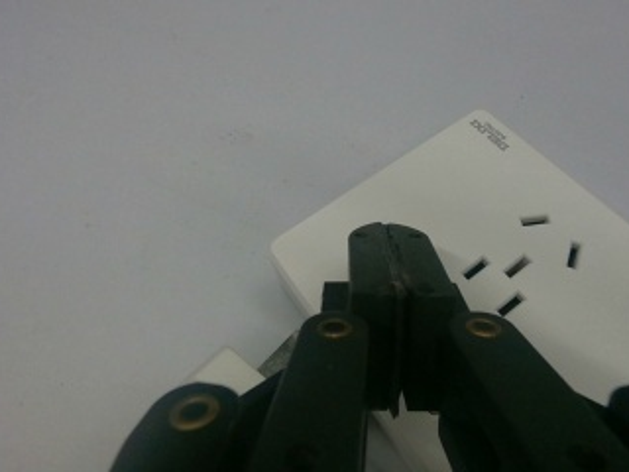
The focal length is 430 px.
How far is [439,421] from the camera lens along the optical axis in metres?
0.074

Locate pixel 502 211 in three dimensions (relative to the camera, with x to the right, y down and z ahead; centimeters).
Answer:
(5.4, -0.7, 11.8)

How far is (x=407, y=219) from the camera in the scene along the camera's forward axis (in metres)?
0.122

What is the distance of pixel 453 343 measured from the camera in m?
0.066

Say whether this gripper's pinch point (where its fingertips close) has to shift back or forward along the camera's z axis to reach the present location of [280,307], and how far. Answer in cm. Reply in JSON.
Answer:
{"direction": "forward", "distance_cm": 2.9}

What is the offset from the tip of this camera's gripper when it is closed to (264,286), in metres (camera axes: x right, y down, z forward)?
(-0.034, 0.010, 0.034)

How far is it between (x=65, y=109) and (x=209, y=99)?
0.221 ft

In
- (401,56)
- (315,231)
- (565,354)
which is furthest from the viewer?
(401,56)

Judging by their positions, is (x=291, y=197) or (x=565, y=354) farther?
(x=291, y=197)

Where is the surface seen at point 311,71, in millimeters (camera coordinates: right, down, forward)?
(-1, -74, 193)

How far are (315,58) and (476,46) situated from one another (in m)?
0.074

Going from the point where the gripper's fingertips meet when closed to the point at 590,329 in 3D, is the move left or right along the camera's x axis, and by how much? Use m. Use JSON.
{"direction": "right", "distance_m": 0.050}

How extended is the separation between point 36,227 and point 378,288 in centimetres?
15.2

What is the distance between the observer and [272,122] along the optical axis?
18.1 cm

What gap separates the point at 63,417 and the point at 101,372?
0.015 meters

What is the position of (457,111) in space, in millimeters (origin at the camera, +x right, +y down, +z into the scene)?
(59, -51, 171)

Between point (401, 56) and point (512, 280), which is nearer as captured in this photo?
point (512, 280)

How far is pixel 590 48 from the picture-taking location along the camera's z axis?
0.178m

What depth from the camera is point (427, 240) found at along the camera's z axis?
9.2cm

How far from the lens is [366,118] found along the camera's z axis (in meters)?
0.175

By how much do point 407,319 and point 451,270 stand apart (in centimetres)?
4.4

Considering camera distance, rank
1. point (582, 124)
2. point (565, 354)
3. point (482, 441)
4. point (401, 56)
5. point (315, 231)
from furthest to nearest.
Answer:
point (401, 56)
point (582, 124)
point (315, 231)
point (565, 354)
point (482, 441)

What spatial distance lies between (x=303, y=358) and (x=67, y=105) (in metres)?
0.195

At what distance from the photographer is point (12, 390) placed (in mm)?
140

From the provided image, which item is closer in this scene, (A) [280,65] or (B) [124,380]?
(B) [124,380]

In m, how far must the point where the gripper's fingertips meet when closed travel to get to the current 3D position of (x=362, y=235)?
0.017

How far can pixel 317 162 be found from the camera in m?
0.167
